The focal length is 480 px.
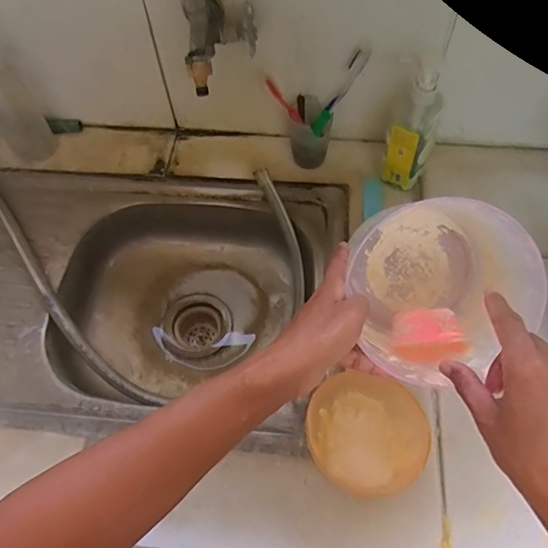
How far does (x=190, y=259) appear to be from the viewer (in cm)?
80.0

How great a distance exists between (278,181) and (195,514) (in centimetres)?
45.5

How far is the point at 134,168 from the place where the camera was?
763 millimetres

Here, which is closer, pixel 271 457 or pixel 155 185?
pixel 271 457

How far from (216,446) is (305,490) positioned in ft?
0.72

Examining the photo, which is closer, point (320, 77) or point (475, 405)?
point (475, 405)

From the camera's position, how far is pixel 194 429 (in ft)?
1.08

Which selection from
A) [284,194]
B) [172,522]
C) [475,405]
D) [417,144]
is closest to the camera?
[475,405]

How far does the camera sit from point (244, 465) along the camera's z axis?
20.69 inches

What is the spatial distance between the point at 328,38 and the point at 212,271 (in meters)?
0.39

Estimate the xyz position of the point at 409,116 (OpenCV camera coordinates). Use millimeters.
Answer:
(185, -215, 653)

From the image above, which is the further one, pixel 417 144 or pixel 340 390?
pixel 417 144

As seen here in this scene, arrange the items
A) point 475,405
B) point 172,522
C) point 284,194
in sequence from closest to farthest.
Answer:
point 475,405, point 172,522, point 284,194

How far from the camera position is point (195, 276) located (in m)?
0.79

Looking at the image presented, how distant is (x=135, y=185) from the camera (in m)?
0.74

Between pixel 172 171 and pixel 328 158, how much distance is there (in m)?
0.25

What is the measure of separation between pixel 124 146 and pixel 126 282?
0.724 ft

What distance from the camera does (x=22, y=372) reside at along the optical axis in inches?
23.60

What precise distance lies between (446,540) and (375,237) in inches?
12.76

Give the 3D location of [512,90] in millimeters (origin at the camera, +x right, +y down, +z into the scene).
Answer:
(357, -274, 714)

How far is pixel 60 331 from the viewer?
0.62 m

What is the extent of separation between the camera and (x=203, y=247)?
79.5cm

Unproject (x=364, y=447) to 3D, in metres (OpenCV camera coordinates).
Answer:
(0.096, 0.185, 0.508)
